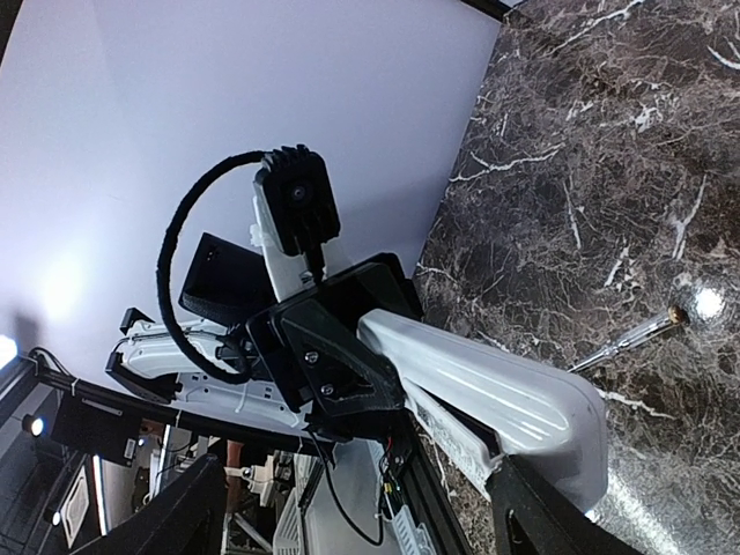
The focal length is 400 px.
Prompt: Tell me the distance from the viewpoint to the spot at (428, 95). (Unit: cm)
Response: around 66.7 centimetres

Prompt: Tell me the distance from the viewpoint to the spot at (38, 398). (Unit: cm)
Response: around 297.0 centimetres

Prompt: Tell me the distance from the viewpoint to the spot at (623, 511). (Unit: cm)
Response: around 20.8 centimetres

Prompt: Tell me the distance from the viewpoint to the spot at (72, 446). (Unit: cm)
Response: around 75.2 centimetres

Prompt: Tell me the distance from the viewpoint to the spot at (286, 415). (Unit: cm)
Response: around 53.9 centimetres

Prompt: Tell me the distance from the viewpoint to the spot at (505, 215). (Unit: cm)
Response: around 47.8 centimetres

